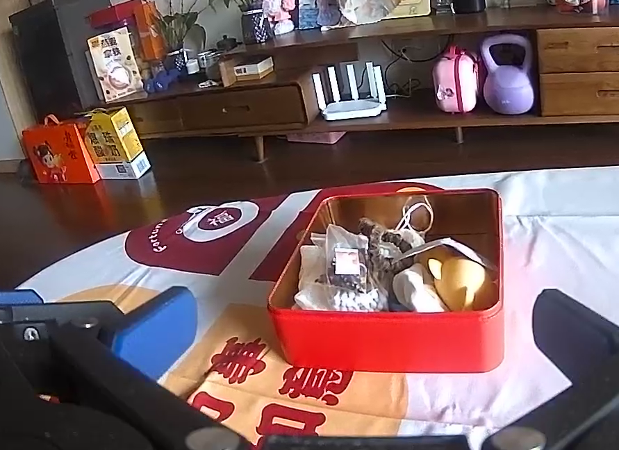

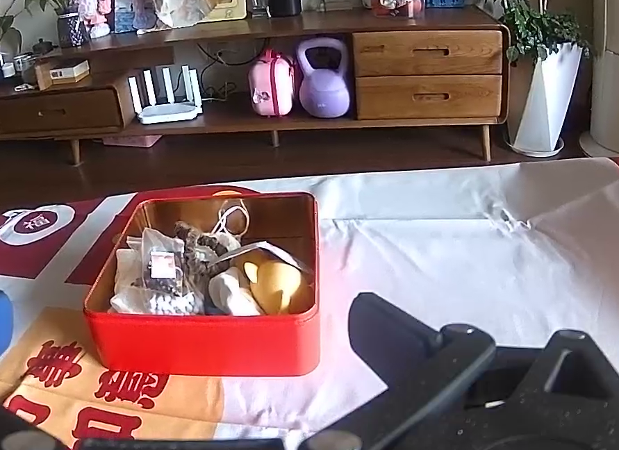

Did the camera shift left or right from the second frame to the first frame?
Left
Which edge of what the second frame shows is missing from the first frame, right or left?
Right
